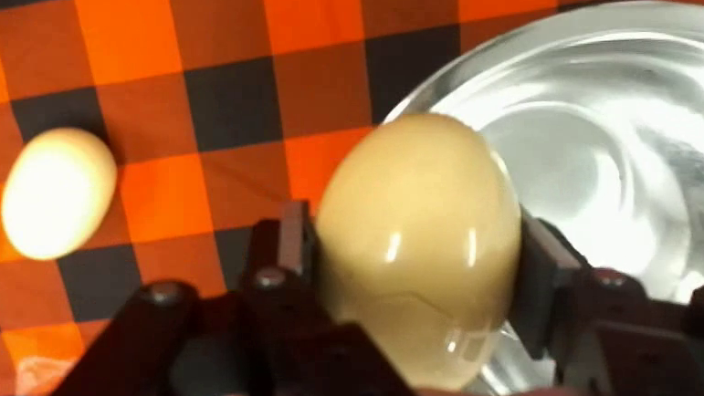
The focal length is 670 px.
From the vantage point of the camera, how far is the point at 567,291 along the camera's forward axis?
0.450ft

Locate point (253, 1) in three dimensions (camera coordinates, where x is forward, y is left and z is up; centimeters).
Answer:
(27.6, 4.2, 8.3)

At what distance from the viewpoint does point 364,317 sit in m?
0.139

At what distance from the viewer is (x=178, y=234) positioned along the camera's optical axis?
31.7 cm

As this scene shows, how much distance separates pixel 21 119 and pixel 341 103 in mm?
146

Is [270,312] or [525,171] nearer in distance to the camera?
[270,312]

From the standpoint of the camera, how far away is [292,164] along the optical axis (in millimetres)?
307

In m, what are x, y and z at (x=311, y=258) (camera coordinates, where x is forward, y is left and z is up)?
(0.151, 0.009, -0.014)

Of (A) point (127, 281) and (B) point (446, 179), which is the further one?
(A) point (127, 281)

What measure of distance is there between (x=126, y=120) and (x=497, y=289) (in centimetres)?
20.6

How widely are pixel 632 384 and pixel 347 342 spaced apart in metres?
0.039

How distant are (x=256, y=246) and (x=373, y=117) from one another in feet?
0.542

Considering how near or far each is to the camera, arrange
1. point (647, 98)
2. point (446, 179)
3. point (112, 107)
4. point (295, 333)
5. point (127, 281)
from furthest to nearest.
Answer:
point (127, 281)
point (112, 107)
point (647, 98)
point (446, 179)
point (295, 333)

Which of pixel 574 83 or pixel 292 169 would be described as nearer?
pixel 574 83

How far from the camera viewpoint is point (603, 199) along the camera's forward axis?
11.94 inches

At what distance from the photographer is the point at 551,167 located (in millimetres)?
298

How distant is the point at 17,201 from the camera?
0.269 meters

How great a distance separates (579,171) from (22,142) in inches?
9.78

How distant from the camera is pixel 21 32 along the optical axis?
10.79 inches

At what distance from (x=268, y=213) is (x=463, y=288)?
0.190m

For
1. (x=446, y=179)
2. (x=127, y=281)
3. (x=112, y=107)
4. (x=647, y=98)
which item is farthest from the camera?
(x=127, y=281)

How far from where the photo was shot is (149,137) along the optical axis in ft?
0.974

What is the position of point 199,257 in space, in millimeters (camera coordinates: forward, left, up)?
(323, 75, -29)
